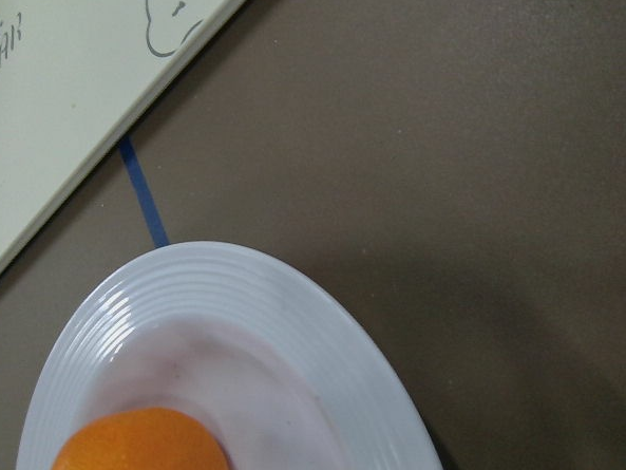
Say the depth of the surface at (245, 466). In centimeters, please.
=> 18.7 cm
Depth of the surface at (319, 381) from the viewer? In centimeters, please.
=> 15.7 cm
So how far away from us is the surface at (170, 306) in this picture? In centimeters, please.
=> 20.1 cm
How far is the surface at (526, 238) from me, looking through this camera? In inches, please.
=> 6.4 in
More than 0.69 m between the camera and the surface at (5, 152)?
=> no
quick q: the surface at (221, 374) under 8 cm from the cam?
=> no
